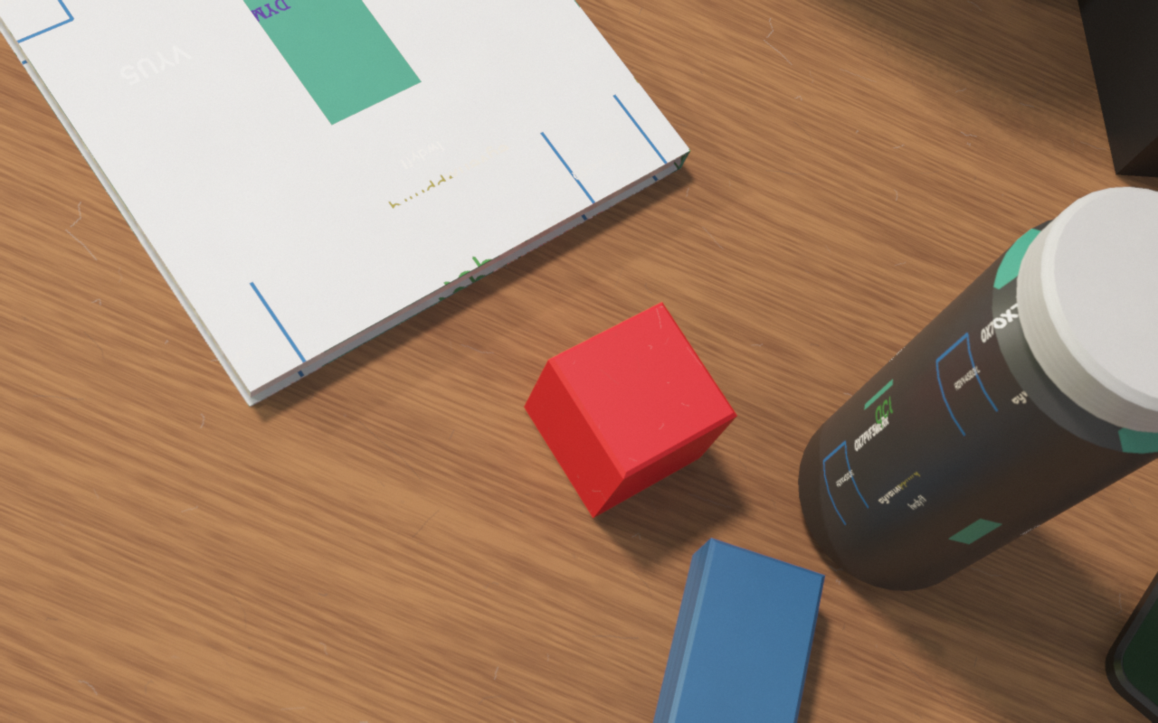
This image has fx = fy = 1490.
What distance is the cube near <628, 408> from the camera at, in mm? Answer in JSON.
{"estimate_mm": 413}

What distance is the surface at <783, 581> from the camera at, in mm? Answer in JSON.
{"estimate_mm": 423}

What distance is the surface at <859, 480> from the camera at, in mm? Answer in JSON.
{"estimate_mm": 411}

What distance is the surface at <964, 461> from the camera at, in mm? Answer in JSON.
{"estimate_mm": 365}

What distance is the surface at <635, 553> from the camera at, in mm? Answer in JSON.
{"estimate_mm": 440}

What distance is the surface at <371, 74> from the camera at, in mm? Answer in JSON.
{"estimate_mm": 469}

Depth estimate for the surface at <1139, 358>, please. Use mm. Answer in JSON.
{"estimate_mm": 318}

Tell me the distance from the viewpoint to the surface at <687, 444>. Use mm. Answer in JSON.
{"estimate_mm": 415}

